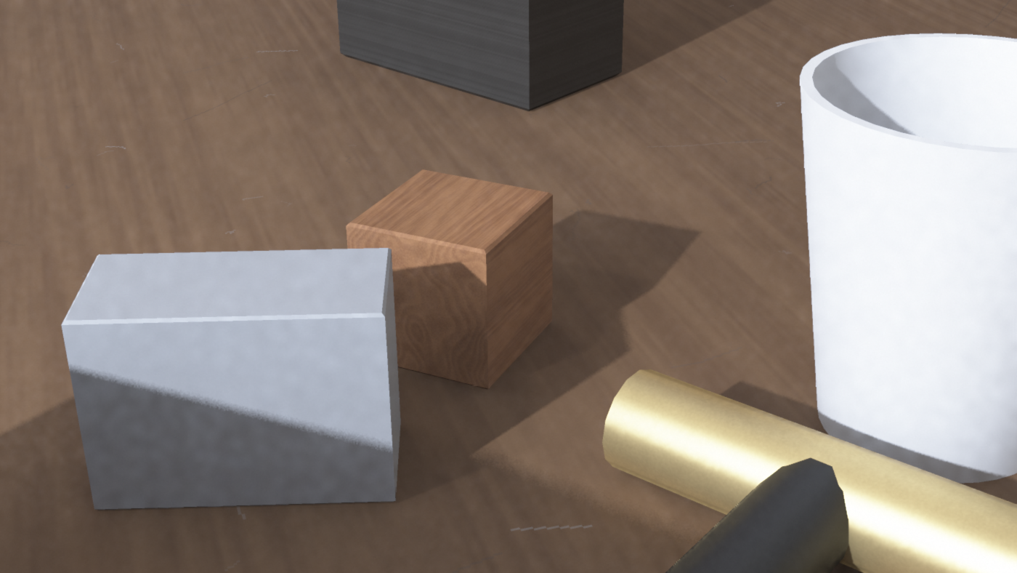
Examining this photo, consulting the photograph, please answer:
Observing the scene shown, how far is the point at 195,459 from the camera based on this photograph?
34.2 centimetres

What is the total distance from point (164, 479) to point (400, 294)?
88 millimetres

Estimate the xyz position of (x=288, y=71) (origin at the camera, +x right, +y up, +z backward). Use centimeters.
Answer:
(-10.3, 10.0, -65.1)

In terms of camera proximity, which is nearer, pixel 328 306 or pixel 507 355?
pixel 328 306

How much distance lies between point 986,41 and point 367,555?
0.693 ft

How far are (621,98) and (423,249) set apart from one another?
0.250 m

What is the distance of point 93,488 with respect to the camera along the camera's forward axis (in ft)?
1.133

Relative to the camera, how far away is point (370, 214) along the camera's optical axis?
40.0 centimetres

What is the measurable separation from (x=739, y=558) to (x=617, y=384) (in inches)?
4.55

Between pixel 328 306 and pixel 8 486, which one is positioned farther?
pixel 8 486

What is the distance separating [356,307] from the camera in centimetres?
32.9

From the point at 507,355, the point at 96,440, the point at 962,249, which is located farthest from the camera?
the point at 507,355

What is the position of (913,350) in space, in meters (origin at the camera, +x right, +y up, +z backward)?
(0.098, -0.016, -0.337)

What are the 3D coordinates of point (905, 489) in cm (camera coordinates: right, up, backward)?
(8.8, -4.5, -31.0)

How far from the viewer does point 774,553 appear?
0.965 ft

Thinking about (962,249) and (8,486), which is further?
(8,486)

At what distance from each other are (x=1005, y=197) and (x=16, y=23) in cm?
56.7

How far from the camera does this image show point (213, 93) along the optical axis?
625 mm

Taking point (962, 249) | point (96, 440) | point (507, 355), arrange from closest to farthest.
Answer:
point (962, 249) < point (96, 440) < point (507, 355)

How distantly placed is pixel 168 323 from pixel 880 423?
0.585ft

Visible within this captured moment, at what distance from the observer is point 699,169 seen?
54.1cm

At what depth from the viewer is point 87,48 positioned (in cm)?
68.6

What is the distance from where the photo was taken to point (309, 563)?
33.0 centimetres
